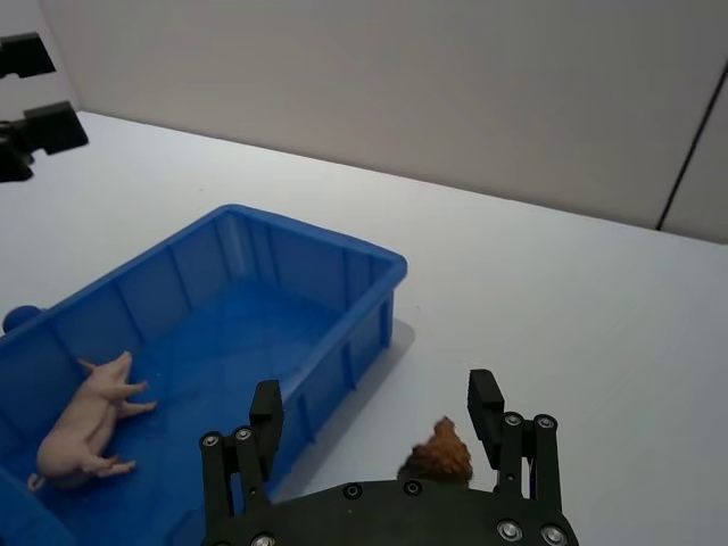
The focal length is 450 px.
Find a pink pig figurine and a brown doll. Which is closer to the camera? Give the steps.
Pink pig figurine: at (85, 414), depth: about 26.5 cm
Brown doll: at (439, 455), depth: about 20.0 cm
Compare the depths: 20.0 < 26.5
Closer to the camera: brown doll
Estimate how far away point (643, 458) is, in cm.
26.7
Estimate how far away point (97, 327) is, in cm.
30.7
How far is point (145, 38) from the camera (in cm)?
67.6
